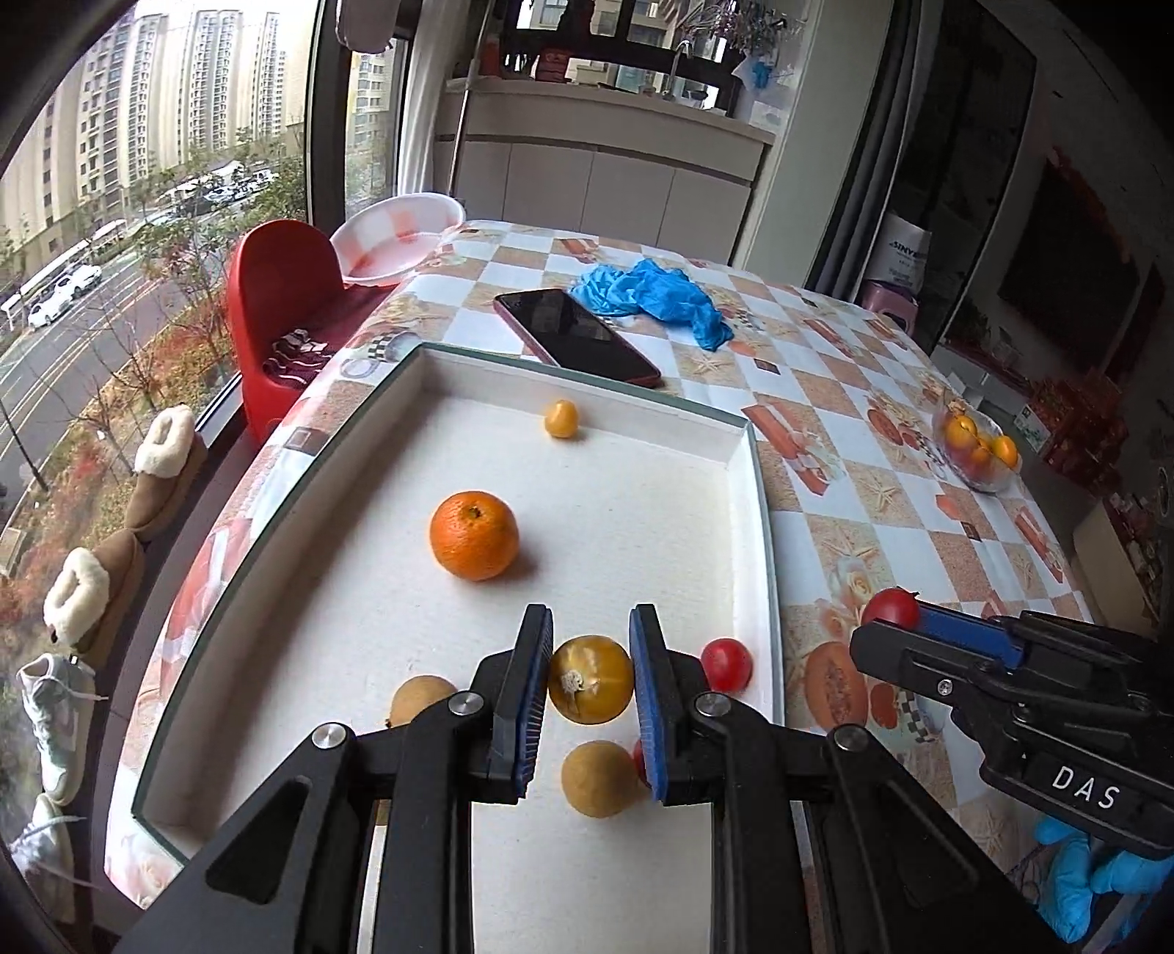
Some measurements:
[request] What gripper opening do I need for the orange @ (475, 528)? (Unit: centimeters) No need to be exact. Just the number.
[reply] 4
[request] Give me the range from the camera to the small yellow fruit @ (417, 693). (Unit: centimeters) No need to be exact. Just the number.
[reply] 13
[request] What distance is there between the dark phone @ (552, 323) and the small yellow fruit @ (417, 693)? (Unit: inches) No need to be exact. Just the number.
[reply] 12
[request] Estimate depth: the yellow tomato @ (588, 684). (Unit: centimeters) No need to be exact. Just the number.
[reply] 11
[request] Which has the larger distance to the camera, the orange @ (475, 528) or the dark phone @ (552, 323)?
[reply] dark phone
